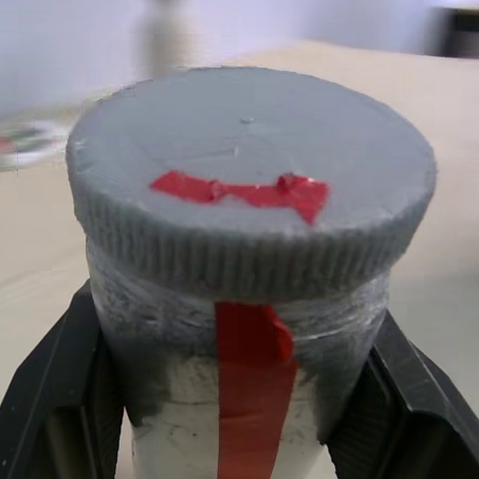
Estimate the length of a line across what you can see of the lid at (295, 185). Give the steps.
True size: about 4.8 cm
Edges: (71, 185), (434, 185)
Size in pixels = 434 - 71 = 363 px
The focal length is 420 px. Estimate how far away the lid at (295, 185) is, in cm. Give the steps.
Distance from the camera = focal length * true size / size in pixels = 420 * 4.8 / 363 = 5.6 cm
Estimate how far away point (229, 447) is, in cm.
6.5
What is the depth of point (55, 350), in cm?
6.5
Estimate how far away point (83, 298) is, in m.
0.074
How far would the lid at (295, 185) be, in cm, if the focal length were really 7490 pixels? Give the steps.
Distance from the camera = focal length * true size / size in pixels = 7490 * 4.8 / 363 = 99.0 cm
